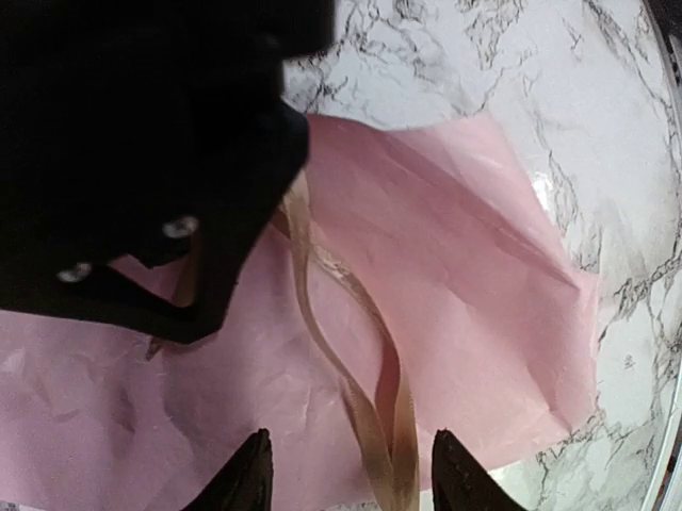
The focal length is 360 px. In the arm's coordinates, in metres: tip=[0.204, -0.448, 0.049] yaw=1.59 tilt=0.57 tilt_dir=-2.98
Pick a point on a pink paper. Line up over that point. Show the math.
Pink paper: at (135, 419)
Where the gripper would land: (357, 423)
Gap right in the picture ~ -0.090 m
Gap up in the picture ~ -0.006 m
Picture right, in the arm's axes = (cos(yaw), sin(yaw)) = (cos(1.59), sin(1.59)) = (-0.019, 1.000)
Picture up, in the arm's axes = (-sin(yaw), cos(yaw)) = (-1.000, -0.019)
Move = gap right * picture right + gap up * picture up = -0.090 * (-0.019, 1.000) + (-0.006) * (-1.000, -0.019) = (0.008, -0.090) m
Target = tip + move = (0.204, -0.448) + (0.008, -0.090) = (0.212, -0.538) m
Length of the move = sqrt(0.008**2 + (-0.090)**2) = 0.090 m
Already lined up (within 0.02 m)? 0.090 >= 0.02, so no
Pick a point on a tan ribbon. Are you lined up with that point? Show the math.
Tan ribbon: at (391, 465)
Where the gripper would land: (357, 423)
Gap right in the picture ~ 0.012 m
Gap up in the picture ~ -0.018 m
Picture right, in the arm's axes = (cos(yaw), sin(yaw)) = (cos(1.59), sin(1.59)) = (-0.019, 1.000)
Picture up, in the arm's axes = (-sin(yaw), cos(yaw)) = (-1.000, -0.019)
Move = gap right * picture right + gap up * picture up = 0.012 * (-0.019, 1.000) + (-0.018) * (-1.000, -0.019) = (0.018, 0.012) m
Target = tip + move = (0.204, -0.448) + (0.018, 0.012) = (0.222, -0.436) m
Length of the move = sqrt(0.018**2 + 0.012**2) = 0.022 m
Lined up (within 0.02 m)? 0.022 >= 0.02, so no
